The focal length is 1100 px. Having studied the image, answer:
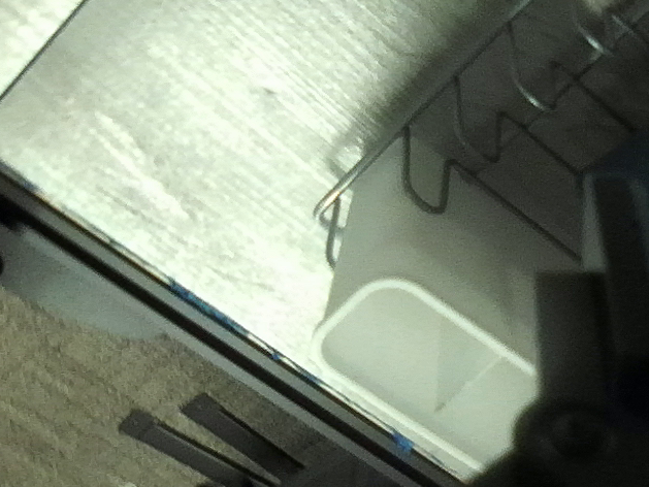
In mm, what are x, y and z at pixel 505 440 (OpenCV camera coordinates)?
(62, 68, 379)

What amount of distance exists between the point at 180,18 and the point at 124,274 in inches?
4.58

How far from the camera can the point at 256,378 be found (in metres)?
0.493

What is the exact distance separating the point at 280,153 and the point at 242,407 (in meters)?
1.304

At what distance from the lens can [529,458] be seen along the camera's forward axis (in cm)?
10.5

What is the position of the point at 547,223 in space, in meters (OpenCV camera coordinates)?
(0.086, -0.008, 0.423)

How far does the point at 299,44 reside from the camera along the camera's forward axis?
39.4cm

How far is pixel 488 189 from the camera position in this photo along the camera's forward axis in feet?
1.347

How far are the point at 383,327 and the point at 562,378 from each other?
0.768ft

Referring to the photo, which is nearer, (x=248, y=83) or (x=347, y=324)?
(x=347, y=324)

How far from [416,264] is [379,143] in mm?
86

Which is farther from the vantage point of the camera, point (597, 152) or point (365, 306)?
point (597, 152)

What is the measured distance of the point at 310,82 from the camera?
1.317 feet

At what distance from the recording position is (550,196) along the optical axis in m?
0.415

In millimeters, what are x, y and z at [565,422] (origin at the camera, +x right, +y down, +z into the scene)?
(24, 18, 108)

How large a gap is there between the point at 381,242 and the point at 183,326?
15.7 centimetres

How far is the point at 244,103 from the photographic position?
1.345ft

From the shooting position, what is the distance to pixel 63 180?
438mm

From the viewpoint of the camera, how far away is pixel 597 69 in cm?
38.5

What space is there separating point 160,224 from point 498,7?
0.158 m
